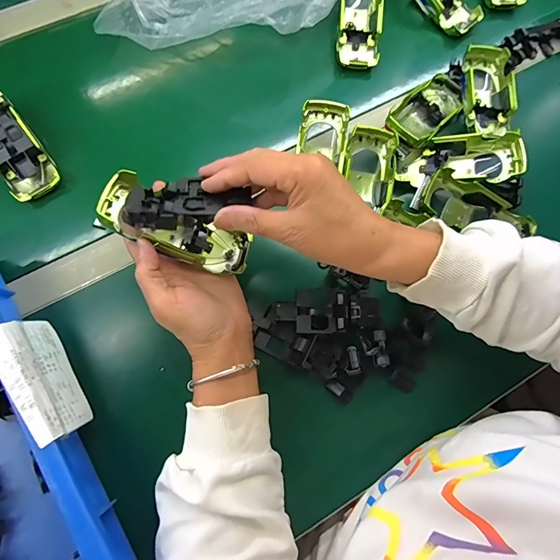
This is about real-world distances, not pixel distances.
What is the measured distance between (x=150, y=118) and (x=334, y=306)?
1.176ft

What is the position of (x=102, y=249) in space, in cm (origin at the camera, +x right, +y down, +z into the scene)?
(-19.3, -3.3, 38.9)

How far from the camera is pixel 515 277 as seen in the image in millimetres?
262

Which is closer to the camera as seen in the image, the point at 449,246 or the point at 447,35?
the point at 449,246

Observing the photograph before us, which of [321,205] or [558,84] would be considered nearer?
[321,205]

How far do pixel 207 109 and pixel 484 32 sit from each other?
39.6 centimetres

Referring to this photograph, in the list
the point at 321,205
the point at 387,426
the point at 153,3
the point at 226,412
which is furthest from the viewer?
the point at 153,3

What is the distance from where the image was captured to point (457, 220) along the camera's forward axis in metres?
0.411

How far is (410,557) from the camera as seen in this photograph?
0.234 metres

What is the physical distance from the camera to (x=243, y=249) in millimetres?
353

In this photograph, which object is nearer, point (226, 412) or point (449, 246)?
point (449, 246)

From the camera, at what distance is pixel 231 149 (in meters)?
0.563

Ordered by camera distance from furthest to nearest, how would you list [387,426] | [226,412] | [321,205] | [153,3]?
[153,3]
[387,426]
[226,412]
[321,205]

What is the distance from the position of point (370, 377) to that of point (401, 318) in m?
0.067

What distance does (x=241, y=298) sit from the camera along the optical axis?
33.9 cm

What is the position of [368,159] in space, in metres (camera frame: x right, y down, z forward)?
(0.105, -0.145, 0.430)

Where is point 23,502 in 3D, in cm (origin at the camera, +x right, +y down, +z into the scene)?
(-22.2, 19.1, 32.3)

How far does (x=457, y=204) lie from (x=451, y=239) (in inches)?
6.42

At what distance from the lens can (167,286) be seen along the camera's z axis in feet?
0.979

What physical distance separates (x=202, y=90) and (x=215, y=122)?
48 millimetres

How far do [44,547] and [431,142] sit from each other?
537 millimetres

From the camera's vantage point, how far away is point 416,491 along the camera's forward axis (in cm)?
25.1

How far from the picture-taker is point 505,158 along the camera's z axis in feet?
1.325
